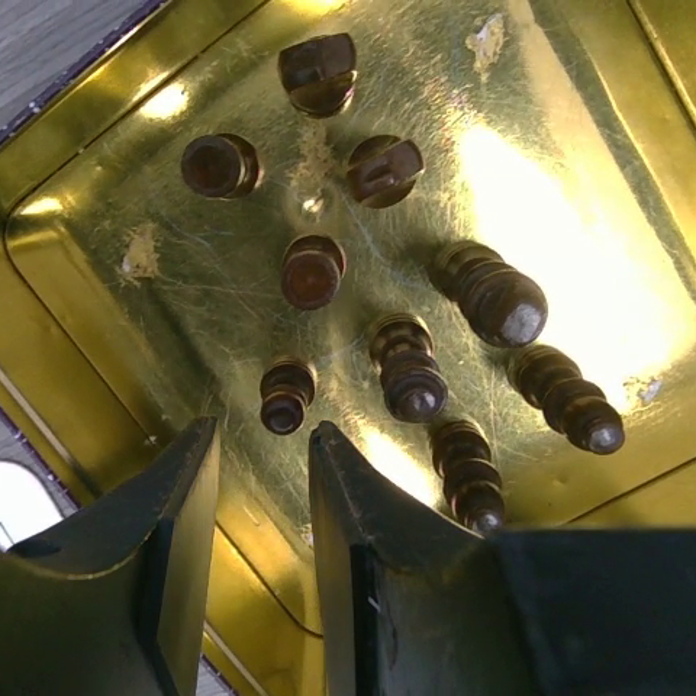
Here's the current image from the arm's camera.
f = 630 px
Robot, how far are your fingertips from the gold tray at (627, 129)?
a) 74 mm
b) 119 mm
b) 119 mm
